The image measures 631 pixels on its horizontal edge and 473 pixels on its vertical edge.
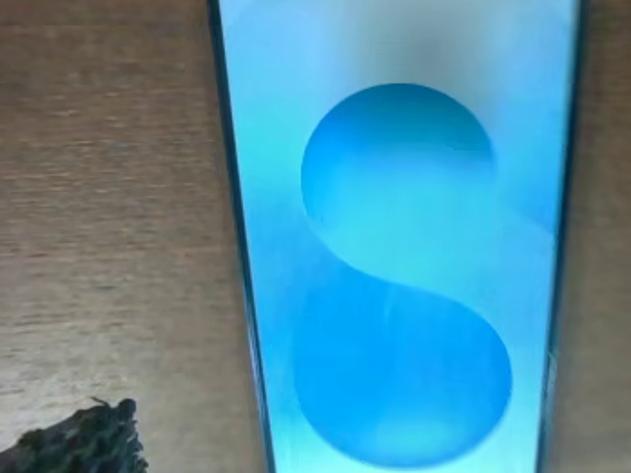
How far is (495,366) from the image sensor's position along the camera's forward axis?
0.144 metres

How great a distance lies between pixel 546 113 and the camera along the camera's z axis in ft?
0.395

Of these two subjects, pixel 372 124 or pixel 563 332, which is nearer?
pixel 372 124

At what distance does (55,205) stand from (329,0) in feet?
0.276

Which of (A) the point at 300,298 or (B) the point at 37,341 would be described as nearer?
(A) the point at 300,298

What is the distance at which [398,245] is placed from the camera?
0.136 m

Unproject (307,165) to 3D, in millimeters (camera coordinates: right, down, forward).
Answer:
(-1, -16, 133)

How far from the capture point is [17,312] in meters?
0.168

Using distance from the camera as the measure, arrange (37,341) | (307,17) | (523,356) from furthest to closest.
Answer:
(37,341) → (523,356) → (307,17)

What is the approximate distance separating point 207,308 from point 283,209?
3.9 centimetres

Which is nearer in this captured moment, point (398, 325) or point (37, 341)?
point (398, 325)

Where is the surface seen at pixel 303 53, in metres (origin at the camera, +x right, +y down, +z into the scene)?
(-0.002, -0.038, 0.124)

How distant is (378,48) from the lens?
12.1 cm

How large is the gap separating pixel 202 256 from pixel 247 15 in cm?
6.0

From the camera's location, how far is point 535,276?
0.134 metres

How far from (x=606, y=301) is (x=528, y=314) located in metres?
0.024

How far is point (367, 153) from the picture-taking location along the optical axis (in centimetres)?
12.9

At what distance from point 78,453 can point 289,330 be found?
0.210 feet

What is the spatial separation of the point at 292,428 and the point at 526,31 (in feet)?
0.377

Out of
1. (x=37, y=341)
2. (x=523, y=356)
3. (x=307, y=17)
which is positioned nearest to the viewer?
(x=307, y=17)

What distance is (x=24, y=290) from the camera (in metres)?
0.165

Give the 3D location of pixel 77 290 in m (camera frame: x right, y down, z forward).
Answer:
(-0.060, 0.014, 0.163)

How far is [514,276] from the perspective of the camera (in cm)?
13.5
